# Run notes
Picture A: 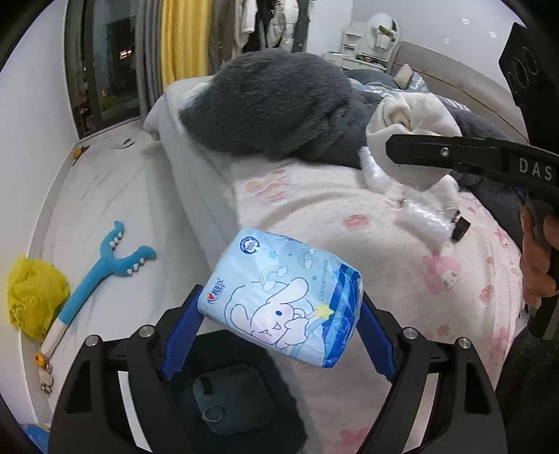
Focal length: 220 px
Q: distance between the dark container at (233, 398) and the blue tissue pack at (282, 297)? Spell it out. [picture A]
Forty-nine centimetres
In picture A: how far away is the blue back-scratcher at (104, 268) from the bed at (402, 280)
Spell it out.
Eighty-one centimetres
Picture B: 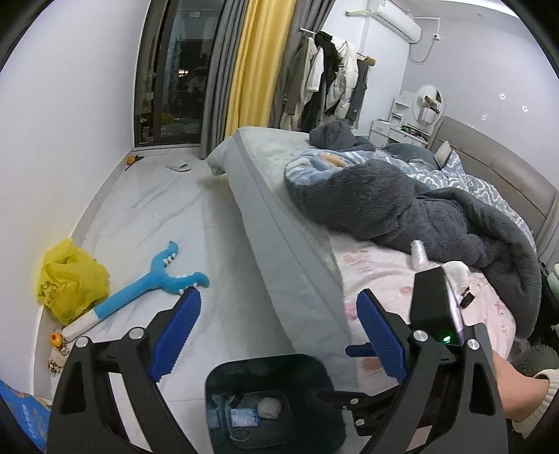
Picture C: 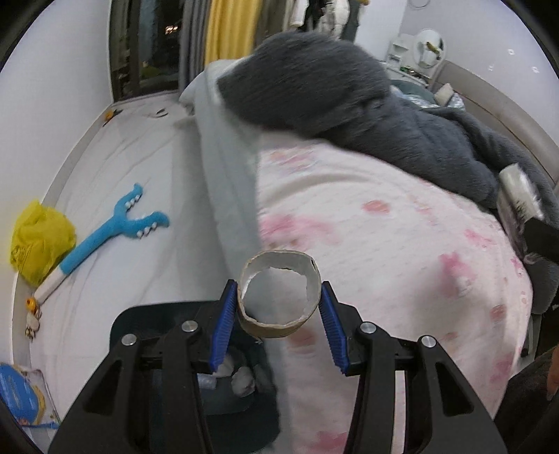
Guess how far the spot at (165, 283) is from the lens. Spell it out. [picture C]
Fifty-five centimetres
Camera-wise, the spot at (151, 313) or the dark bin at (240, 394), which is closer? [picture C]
The spot at (151, 313)
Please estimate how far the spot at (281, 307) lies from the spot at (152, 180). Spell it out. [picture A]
One hundred ten centimetres
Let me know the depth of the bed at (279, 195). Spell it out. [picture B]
Fifty-five centimetres
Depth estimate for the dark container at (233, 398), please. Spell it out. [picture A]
Forty centimetres
